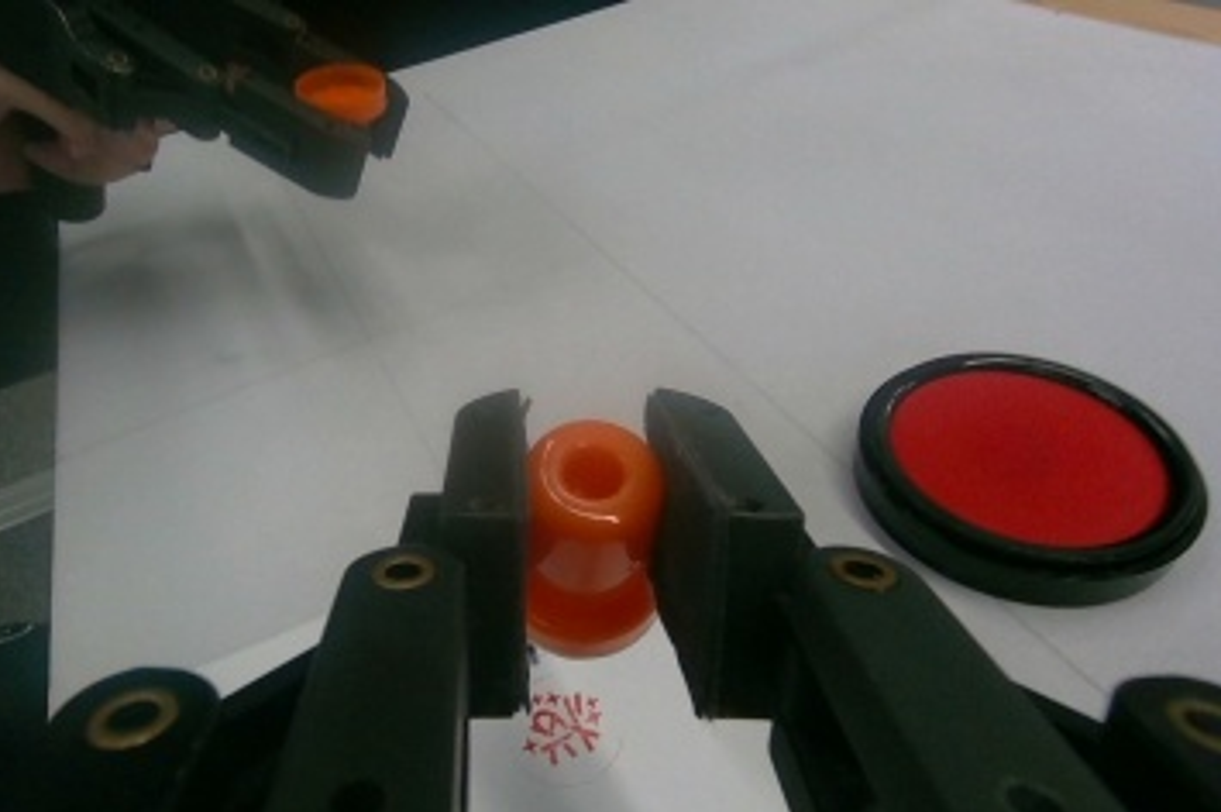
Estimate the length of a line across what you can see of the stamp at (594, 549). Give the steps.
Actual span ≈ 2.9 cm
Edges: (591, 656), (598, 422)
Apparent span = √((598 - 591)² + (656 - 422)²) = 234 px
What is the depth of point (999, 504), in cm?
16.4
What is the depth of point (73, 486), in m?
0.229
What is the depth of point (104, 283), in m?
0.314
